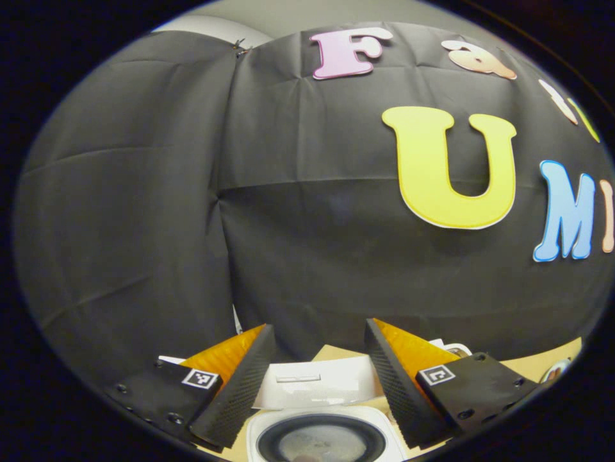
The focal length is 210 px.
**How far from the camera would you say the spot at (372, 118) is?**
Approximately 42.4 cm.

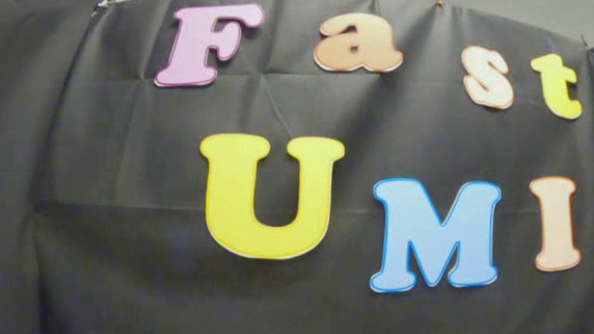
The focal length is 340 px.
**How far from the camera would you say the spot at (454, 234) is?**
Approximately 70.7 cm.

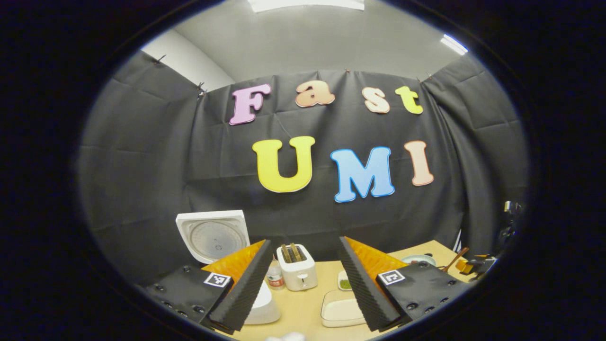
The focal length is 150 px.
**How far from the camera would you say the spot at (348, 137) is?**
Approximately 82.6 cm.

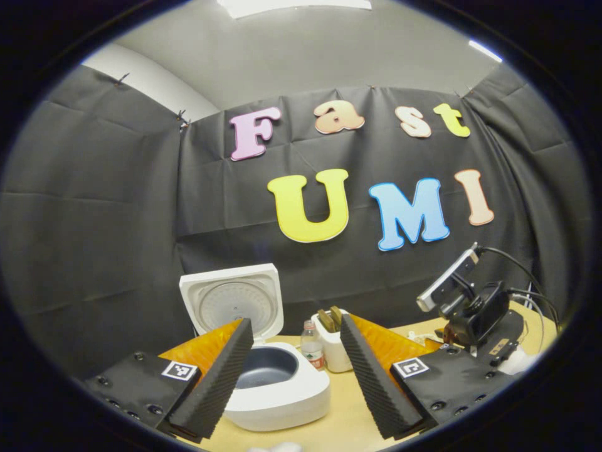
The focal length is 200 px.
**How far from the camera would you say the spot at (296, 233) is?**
Approximately 85.4 cm.

